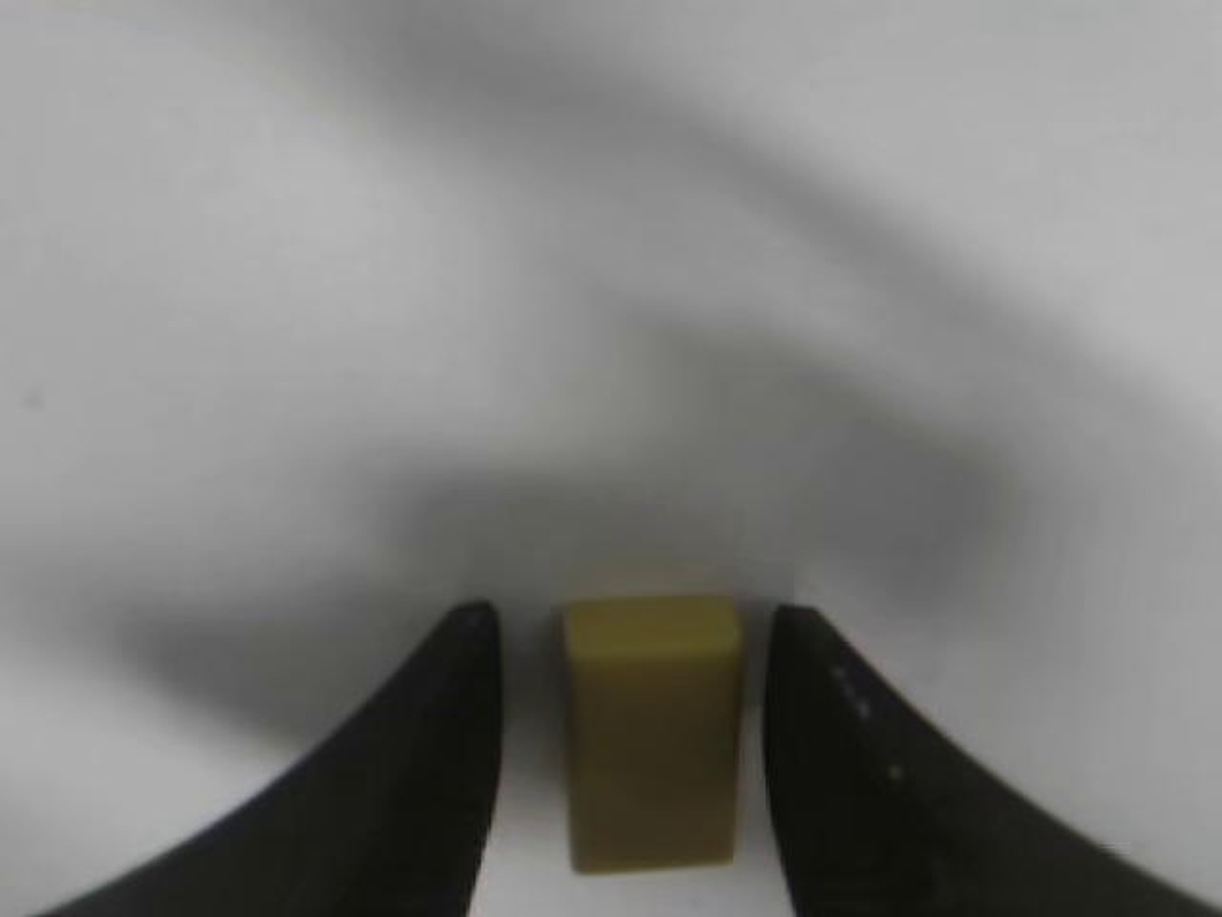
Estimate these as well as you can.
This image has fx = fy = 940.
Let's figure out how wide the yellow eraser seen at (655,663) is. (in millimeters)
20 millimeters.
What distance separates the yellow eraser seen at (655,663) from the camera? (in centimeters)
11.0 centimeters.
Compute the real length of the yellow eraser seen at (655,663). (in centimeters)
3.3 centimeters.
